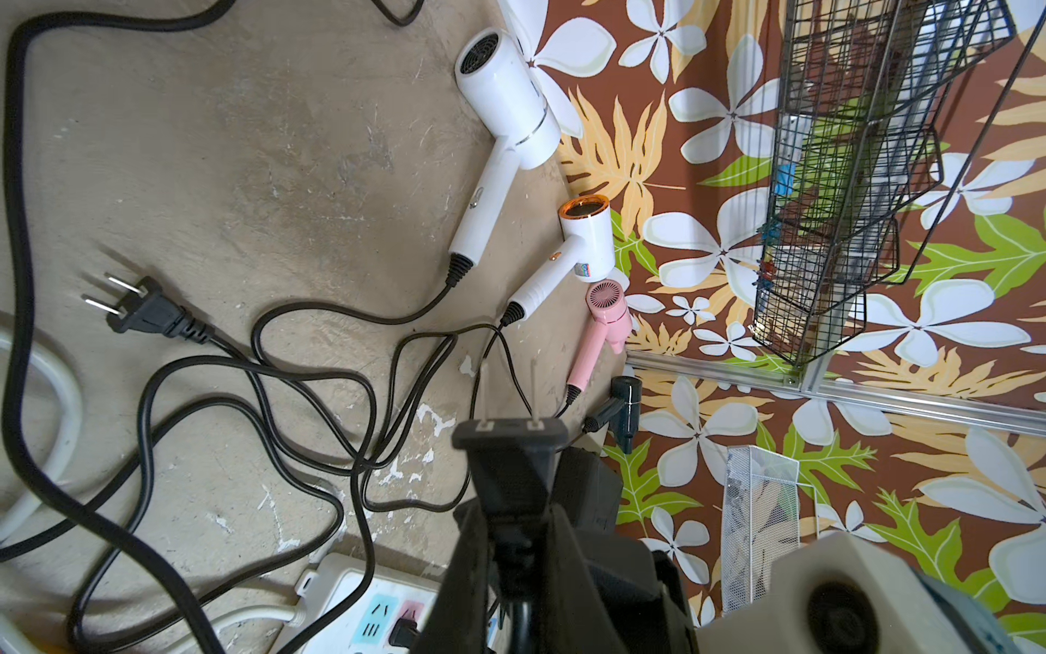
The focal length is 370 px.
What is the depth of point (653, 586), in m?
0.137
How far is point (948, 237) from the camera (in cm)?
46.4
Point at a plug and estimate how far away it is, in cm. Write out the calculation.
Location: (147, 312)
Edge pixels: (145, 332), (152, 278)
Size in pixels = √((152 − 145)² + (332 − 278)²) = 54 px
True size ≈ 2.7 cm
Depth = focal length × true size / size in pixels = 370 × 2.7 / 54 = 18.5 cm
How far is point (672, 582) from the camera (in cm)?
15.5
